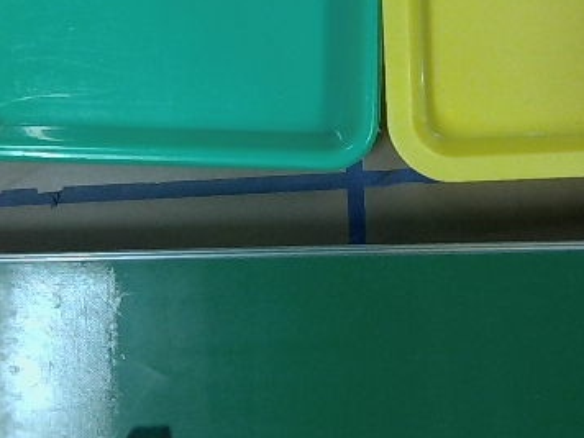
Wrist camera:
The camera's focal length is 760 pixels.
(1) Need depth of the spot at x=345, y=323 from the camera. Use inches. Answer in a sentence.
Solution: The range from the camera to the spot at x=345, y=323 is 15.4 in.
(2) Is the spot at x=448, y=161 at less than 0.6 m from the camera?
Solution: Yes
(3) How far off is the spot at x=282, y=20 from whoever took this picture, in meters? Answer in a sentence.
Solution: From the viewpoint of this photo, the spot at x=282, y=20 is 0.441 m away.
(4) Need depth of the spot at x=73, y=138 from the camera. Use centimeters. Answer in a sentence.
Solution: The spot at x=73, y=138 is at a depth of 44.5 cm.
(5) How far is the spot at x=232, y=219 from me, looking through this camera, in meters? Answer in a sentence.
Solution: In camera coordinates, the spot at x=232, y=219 has a depth of 0.460 m.
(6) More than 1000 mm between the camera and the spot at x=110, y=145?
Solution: No
